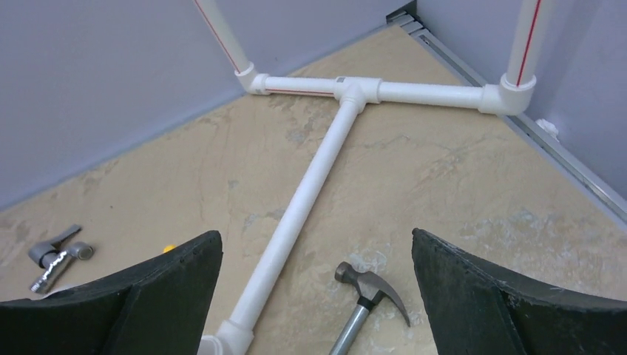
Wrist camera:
lateral move to align with the hammer at (x=371, y=285) = 5 cm to the right
forward gripper travel left to the hammer at (x=371, y=285) = 5 cm
the white pipe at (x=529, y=41) forward distance from tips along the approach axis = 21 cm
